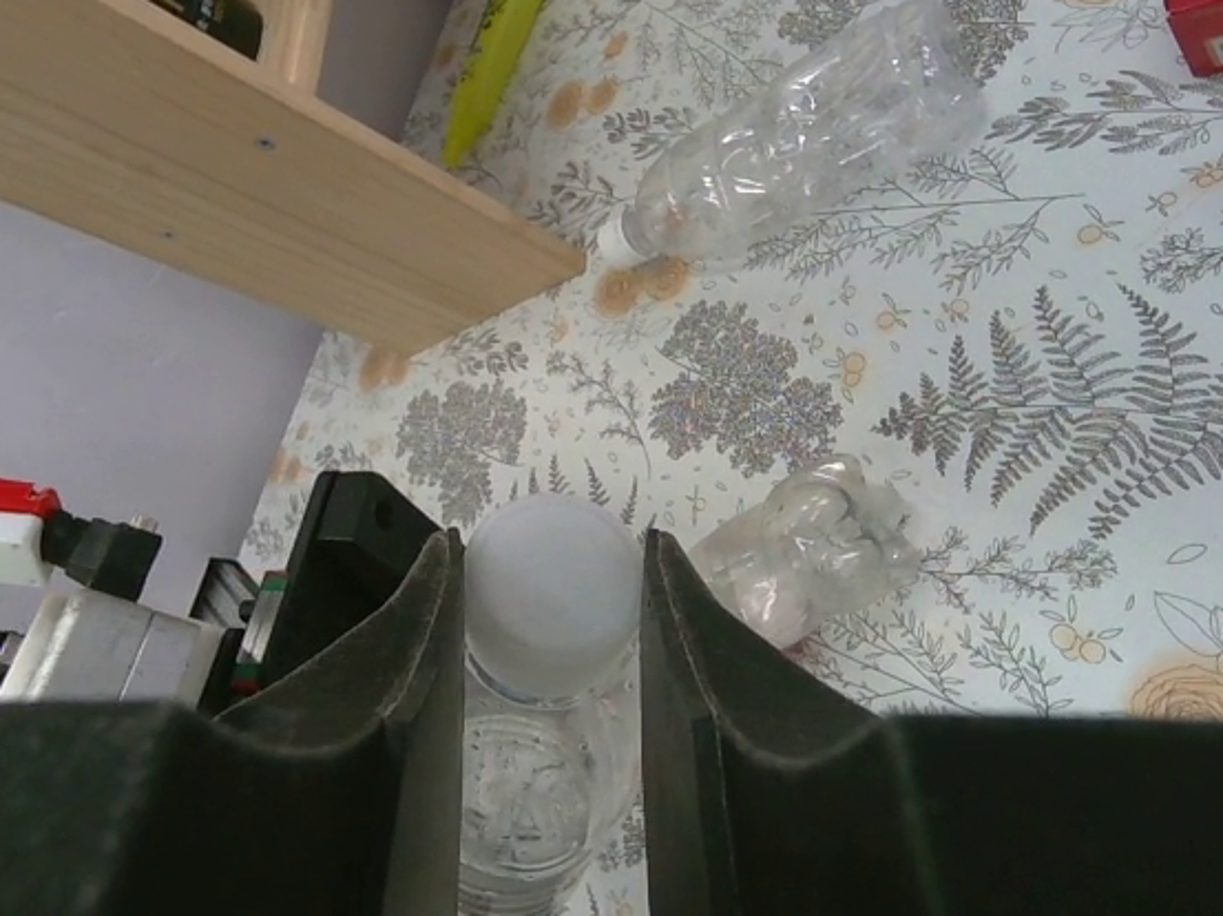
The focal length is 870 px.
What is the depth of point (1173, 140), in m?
0.332
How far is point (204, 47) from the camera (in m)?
0.399
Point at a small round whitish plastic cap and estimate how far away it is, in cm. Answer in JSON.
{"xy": [553, 565], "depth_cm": 14.6}
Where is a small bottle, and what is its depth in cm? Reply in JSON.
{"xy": [883, 98], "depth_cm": 40.7}
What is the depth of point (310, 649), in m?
0.223
